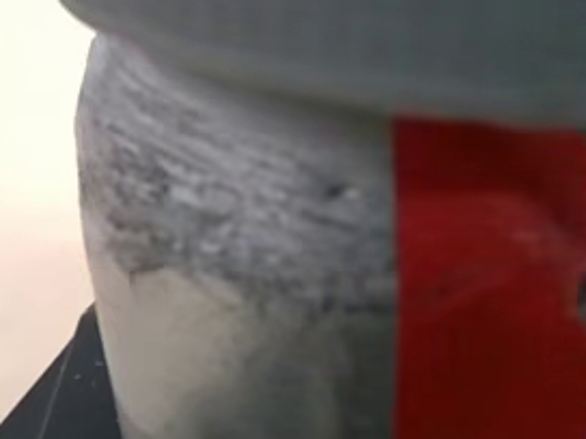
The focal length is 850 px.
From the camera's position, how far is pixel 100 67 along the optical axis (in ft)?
0.198

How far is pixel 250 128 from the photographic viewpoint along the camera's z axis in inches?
2.15

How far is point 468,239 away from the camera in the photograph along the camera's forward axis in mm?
54

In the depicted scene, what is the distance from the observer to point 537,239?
5.4cm

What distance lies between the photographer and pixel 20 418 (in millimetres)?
67

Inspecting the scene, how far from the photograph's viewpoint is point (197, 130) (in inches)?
2.19

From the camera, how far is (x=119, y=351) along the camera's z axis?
58mm

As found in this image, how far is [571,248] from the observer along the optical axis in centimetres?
5.5
